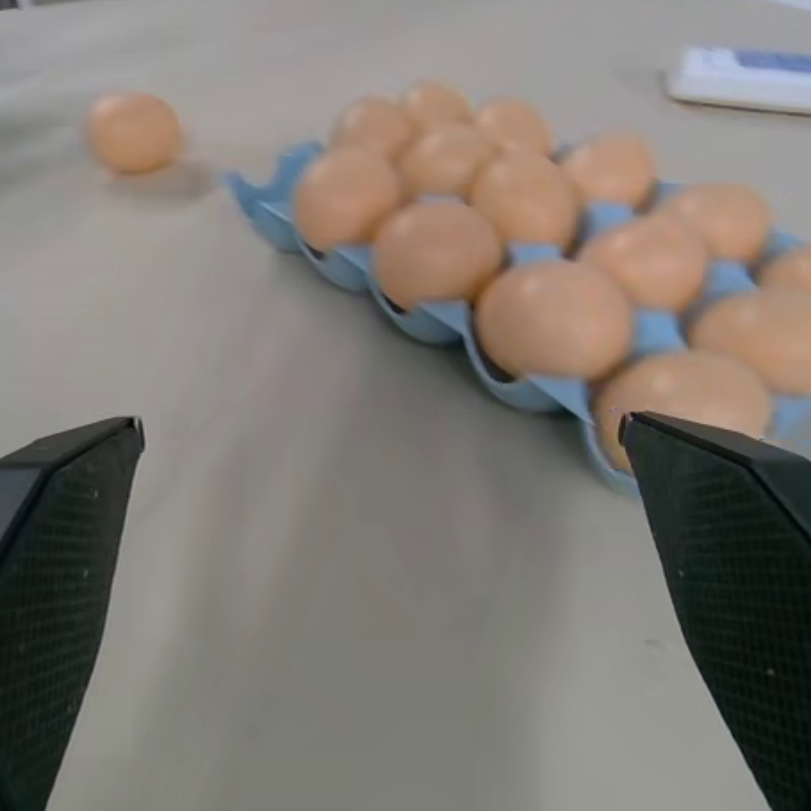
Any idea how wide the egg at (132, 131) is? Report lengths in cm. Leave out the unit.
5.0
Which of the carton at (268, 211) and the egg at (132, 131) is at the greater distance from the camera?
egg
